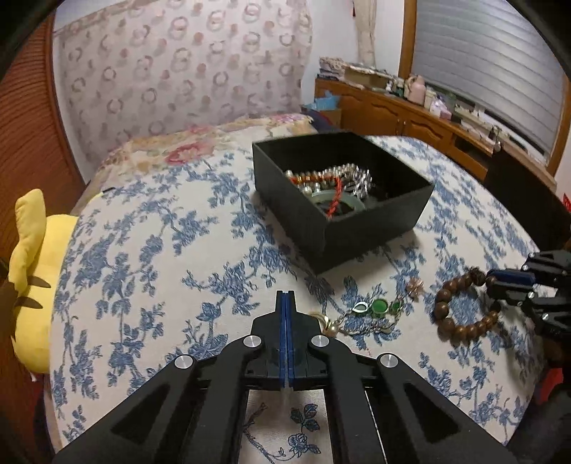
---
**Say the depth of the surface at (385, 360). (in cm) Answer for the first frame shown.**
6.7

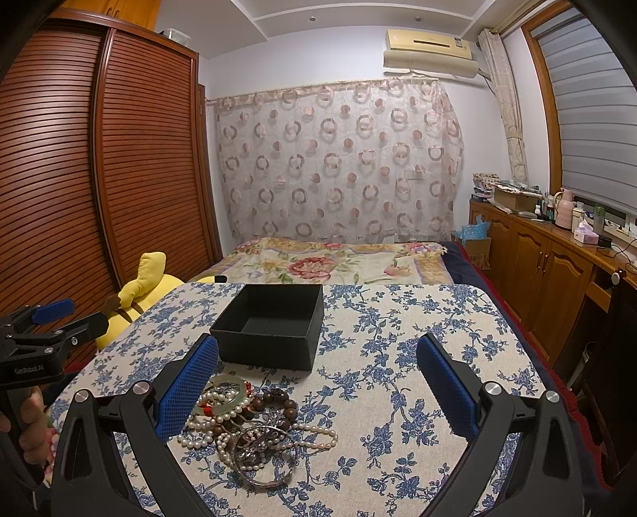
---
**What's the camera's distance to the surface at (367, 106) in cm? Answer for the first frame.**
140.1

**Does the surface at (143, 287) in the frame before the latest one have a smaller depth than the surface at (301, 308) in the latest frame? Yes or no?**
yes

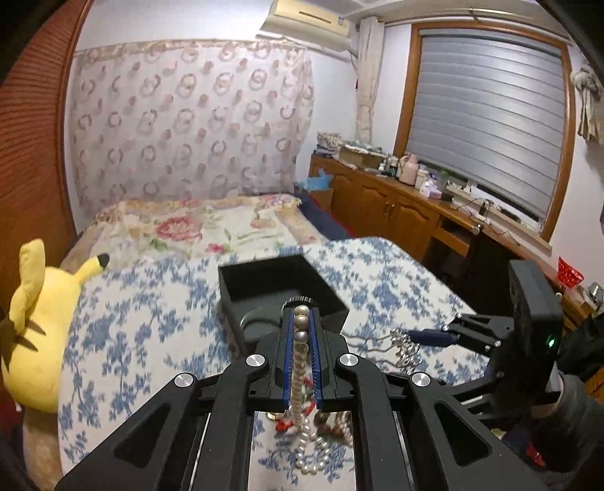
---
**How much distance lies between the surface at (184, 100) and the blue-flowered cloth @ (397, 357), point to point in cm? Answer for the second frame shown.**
157.0

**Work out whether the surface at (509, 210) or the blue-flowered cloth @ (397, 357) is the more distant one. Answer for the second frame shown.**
surface at (509, 210)

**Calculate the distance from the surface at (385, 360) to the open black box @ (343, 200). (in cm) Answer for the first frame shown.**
16.2

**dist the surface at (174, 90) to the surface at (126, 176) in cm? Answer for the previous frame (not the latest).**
60.5

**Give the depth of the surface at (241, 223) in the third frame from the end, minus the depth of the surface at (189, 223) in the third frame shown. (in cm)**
-89.1

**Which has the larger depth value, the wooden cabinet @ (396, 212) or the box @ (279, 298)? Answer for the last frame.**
wooden cabinet

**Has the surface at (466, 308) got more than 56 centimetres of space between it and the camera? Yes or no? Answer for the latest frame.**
no

